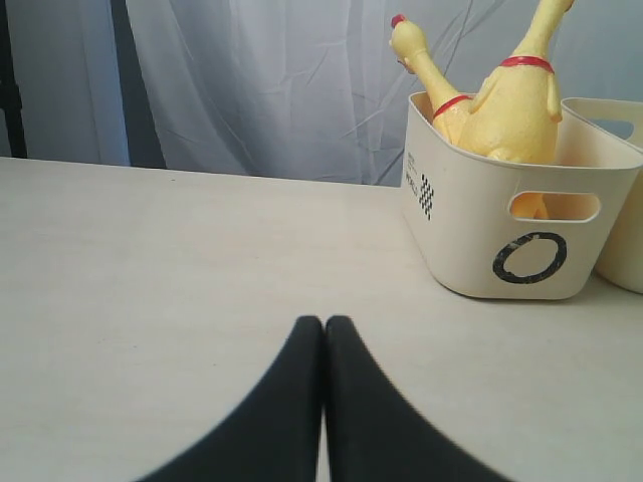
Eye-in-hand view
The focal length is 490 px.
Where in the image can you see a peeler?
not in frame
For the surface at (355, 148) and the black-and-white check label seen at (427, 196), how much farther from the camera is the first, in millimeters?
about 378 mm
